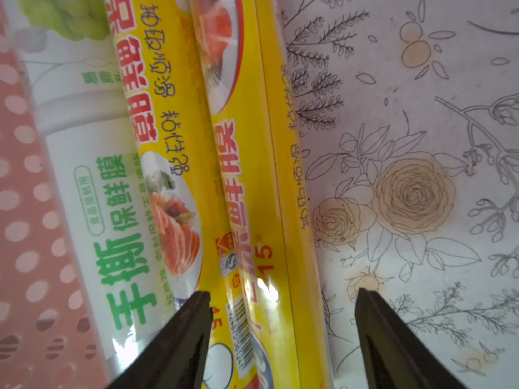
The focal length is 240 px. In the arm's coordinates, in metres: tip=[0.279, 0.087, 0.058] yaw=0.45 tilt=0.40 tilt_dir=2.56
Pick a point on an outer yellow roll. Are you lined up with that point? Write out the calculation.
Outer yellow roll: pixel (258, 164)
Where the gripper would land: (289, 287)
Error right in the image ≈ -0.013 m
Error up in the image ≈ 0.052 m
Image right, in the arm's axes = (cos(yaw), sin(yaw)) = (cos(0.45), sin(0.45)) = (0.900, 0.435)
Image up, in the arm's axes = (-sin(yaw), cos(yaw)) = (-0.435, 0.900)
Move = error right * image right + error up * image up = -0.013 * (0.900, 0.435) + 0.052 * (-0.435, 0.900) = (-0.034, 0.041) m
Goal = tip + move = (0.279, 0.087) + (-0.034, 0.041) = (0.245, 0.128) m
Length of the move = sqrt((-0.034)^2 + 0.041^2) = 0.053 m
Lined up (within 0.02 m)? 0.053 >= 0.02, so no
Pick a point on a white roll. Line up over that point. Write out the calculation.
White roll: pixel (91, 146)
Where the gripper would land: (289, 287)
Error right in the image ≈ -0.095 m
Error up in the image ≈ 0.057 m
Image right, in the arm's axes = (cos(yaw), sin(yaw)) = (cos(0.45), sin(0.45)) = (0.900, 0.435)
Image up, in the arm's axes = (-sin(yaw), cos(yaw)) = (-0.435, 0.900)
Move = error right * image right + error up * image up = -0.095 * (0.900, 0.435) + 0.057 * (-0.435, 0.900) = (-0.110, 0.010) m
Goal = tip + move = (0.279, 0.087) + (-0.110, 0.010) = (0.169, 0.097) m
Length of the move = sqrt((-0.110)^2 + 0.010^2) = 0.110 m
Lined up before moving (within 0.02 m)? 0.110 >= 0.02, so no
